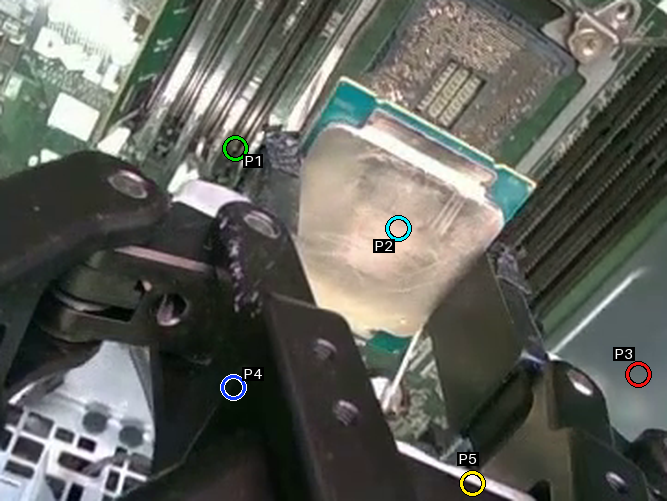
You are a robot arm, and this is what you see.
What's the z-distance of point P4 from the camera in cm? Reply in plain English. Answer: Its depth is about 9.2 centimeters.
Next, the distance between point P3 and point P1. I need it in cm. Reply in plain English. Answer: Estimated: 14.7 centimeters.
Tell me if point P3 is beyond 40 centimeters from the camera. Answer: No.
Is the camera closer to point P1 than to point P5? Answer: No.
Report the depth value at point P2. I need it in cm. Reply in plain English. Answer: 14.6 centimeters or so.
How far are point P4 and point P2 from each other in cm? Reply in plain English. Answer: About 6.3 centimeters.
